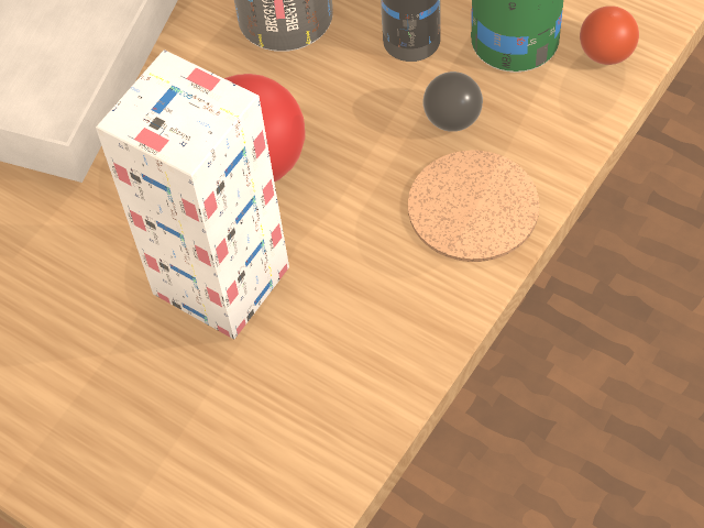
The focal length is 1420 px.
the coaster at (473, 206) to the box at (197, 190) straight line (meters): 0.257
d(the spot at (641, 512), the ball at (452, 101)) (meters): 0.930
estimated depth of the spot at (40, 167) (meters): 1.034
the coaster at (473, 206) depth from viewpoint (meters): 0.998
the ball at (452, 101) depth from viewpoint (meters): 1.003
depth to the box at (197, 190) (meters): 0.808
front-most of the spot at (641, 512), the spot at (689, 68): spot at (641, 512)
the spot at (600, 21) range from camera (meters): 1.031
